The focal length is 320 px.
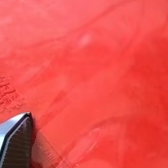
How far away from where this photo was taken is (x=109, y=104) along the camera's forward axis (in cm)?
13.3

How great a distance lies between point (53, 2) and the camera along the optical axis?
0.510 ft

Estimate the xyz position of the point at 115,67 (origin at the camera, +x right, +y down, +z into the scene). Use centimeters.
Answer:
(1.4, -0.7, 14.0)

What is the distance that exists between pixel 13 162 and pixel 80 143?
0.034 metres

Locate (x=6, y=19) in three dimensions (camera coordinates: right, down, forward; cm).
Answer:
(-3.5, -2.9, 15.2)

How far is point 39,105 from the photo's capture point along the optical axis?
0.133 metres

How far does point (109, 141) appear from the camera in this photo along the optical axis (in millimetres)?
126

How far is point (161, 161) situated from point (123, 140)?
0.67 inches

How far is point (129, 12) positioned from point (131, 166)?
7.3 cm

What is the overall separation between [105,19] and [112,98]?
4.0 cm

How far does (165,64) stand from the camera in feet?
0.457

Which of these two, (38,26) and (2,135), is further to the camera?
(38,26)

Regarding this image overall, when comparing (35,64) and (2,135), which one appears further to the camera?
(35,64)

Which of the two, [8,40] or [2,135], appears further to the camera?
[8,40]

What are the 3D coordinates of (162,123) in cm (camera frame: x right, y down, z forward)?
(3.2, 1.6, 12.8)

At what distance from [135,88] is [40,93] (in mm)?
40

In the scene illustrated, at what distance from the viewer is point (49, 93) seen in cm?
13.6

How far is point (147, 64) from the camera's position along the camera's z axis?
140mm

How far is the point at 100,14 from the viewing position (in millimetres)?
152

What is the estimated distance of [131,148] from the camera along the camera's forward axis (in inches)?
4.88

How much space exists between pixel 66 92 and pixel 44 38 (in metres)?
0.028
